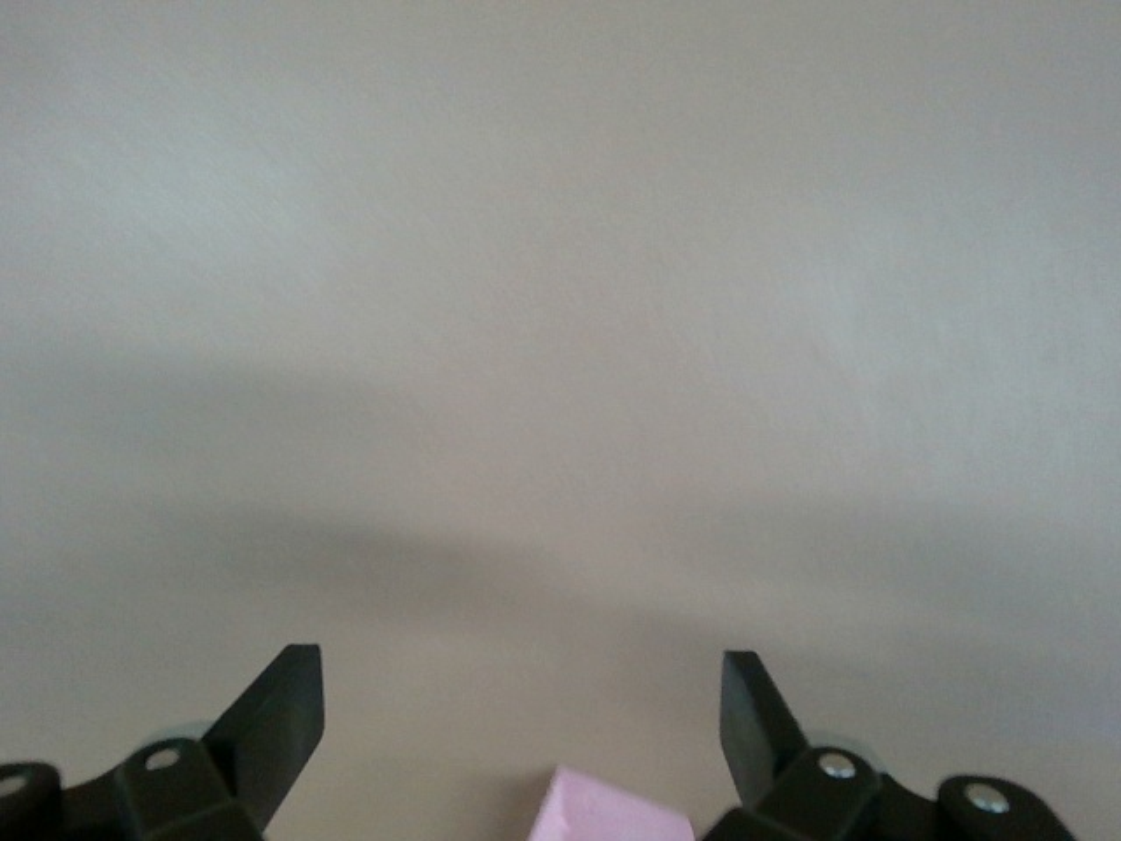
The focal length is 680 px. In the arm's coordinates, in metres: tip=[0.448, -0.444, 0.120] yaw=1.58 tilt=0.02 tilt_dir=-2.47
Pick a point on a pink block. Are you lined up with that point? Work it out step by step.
Pink block: at (582, 810)
Going straight down, the gripper lands at: (545, 551)
Gap right in the picture ≈ 0.014 m
Gap up in the picture ≈ -0.104 m
Picture right, in the arm's axes = (cos(yaw), sin(yaw)) = (cos(1.58), sin(1.58)) = (-0.009, 1.000)
Picture up, in the arm's axes = (-sin(yaw), cos(yaw)) = (-1.000, -0.009)
Move = gap right × picture right + gap up × picture up = 0.014 × (-0.009, 1.000) + (-0.104) × (-1.000, -0.009) = (0.104, 0.015) m
Goal = tip + move = (0.448, -0.444) + (0.104, 0.015) = (0.552, -0.429) m
Length of the move = √(0.104² + 0.015²) = 0.105 m
Lined up (within 0.02 m)? 0.105 ≥ 0.02, so no
